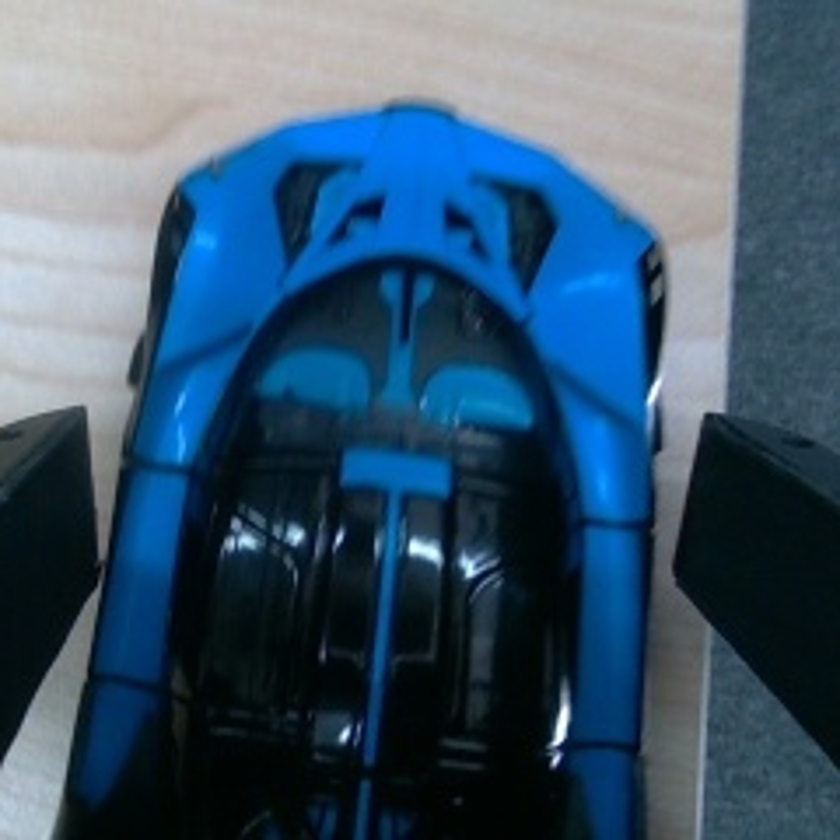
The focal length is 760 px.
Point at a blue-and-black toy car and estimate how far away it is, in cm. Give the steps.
Position in the image: (369, 631)
Endpoints: (122, 465), (653, 494)
Apparent size = sqrt((653 - 122)^2 + (494 - 465)^2) = 532 px
Real size: about 5.2 cm
Distance = focal length * real size / apparent size = 760 * 5.2 / 532 = 7.4 cm
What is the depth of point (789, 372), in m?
0.752
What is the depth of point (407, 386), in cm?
7.7
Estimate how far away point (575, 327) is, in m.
0.078
